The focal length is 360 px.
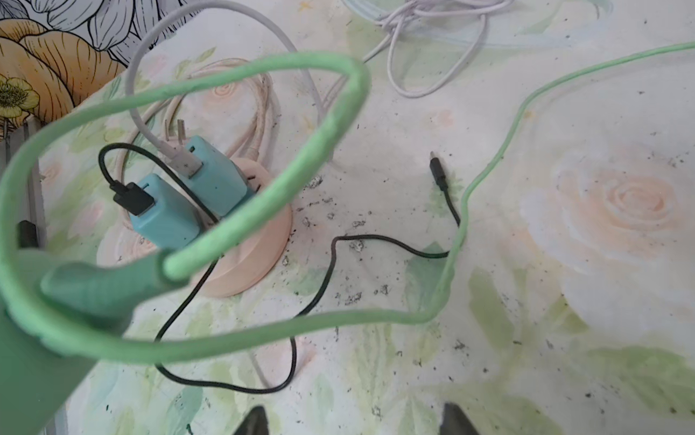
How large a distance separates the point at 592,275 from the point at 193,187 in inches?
9.46

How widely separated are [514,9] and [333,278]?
0.882 ft

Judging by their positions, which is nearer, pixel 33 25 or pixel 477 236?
pixel 477 236

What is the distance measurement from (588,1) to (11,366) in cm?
38.9

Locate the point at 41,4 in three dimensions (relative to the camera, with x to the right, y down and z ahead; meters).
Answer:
(-0.384, -0.251, 0.462)

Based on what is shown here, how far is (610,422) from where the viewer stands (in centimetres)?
16.8

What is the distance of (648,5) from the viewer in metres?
0.27

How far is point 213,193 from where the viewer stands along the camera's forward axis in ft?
0.78

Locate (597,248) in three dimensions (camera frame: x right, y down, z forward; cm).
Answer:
(14.3, 1.7, 20.5)

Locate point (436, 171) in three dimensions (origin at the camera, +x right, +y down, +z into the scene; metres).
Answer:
(0.063, -0.030, 0.252)

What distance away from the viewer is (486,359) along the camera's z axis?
0.20m

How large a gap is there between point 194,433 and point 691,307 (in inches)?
11.33

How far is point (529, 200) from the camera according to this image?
23.1 centimetres

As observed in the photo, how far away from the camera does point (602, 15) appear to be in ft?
0.92

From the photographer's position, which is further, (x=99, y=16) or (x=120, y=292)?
(x=99, y=16)

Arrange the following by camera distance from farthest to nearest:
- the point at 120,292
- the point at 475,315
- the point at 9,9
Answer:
the point at 9,9, the point at 475,315, the point at 120,292

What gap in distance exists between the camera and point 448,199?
0.800 ft

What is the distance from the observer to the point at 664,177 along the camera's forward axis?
0.690 ft

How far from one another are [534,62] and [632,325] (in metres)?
0.19

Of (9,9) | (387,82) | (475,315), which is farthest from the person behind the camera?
(9,9)

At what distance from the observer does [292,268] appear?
26.5 cm

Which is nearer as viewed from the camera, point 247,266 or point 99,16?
point 247,266

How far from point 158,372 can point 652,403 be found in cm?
29.4
